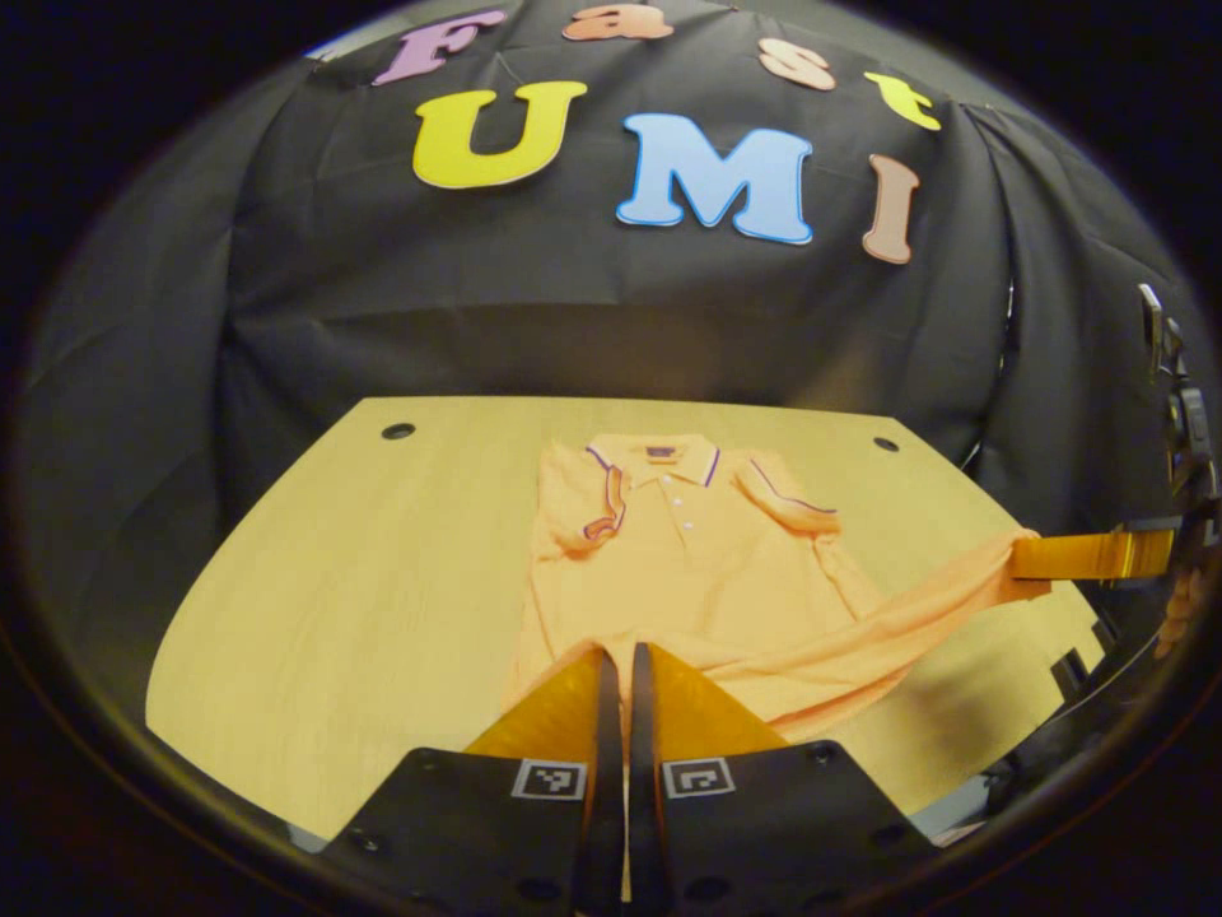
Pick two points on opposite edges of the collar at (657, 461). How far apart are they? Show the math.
Real span ~ 16.6 cm
Edges: (601, 461), (718, 461)
Apparent span = 718 - 601 = 117 px
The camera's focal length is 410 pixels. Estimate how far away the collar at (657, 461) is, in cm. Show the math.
Distance from the camera = focal length * real span / apparent span = 410 * 16.6 / 117 = 58.2 cm
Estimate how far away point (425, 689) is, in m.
0.247
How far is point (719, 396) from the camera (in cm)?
79.6
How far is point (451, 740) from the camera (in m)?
0.212
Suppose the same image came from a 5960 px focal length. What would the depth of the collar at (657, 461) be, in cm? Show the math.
Distance from the camera = focal length * real span / apparent span = 5960 * 16.6 / 117 = 845.6 cm
